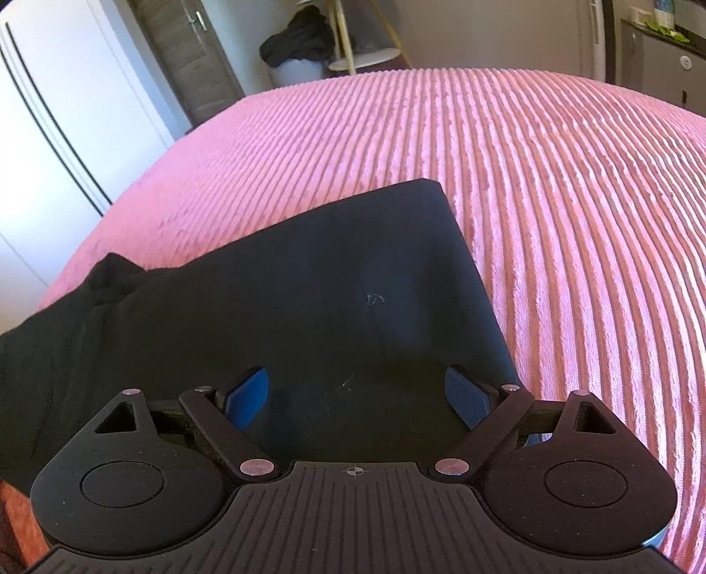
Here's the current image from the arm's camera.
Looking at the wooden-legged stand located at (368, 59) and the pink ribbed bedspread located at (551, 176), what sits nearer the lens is the pink ribbed bedspread.
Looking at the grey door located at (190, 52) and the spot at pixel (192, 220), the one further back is the grey door located at (190, 52).
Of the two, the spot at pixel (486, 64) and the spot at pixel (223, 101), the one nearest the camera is the spot at pixel (486, 64).
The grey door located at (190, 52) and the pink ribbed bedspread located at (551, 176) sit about 312 cm from each other.
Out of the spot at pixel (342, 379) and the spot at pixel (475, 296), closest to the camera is the spot at pixel (342, 379).
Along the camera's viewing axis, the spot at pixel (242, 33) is 175 cm out.
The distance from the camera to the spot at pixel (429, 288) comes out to 17 cm.
